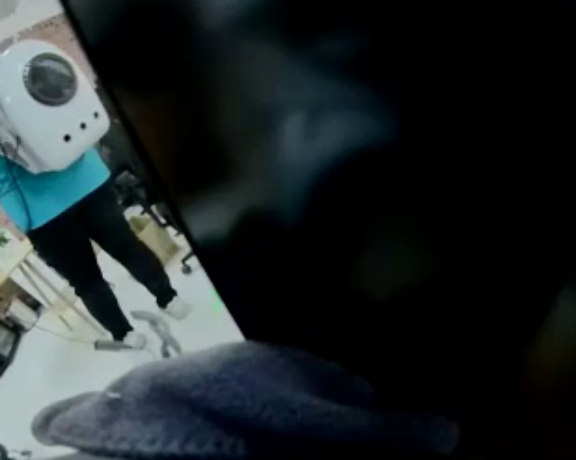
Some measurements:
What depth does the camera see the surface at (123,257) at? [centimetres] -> Close to 118.8 centimetres.
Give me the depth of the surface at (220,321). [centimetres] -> Estimated at 129.6 centimetres.
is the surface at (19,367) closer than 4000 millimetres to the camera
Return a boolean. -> True
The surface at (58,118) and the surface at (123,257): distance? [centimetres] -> Close to 69.2 centimetres.
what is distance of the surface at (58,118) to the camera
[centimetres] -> Estimated at 71.0 centimetres.
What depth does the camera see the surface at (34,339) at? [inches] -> The depth is 73.6 inches.
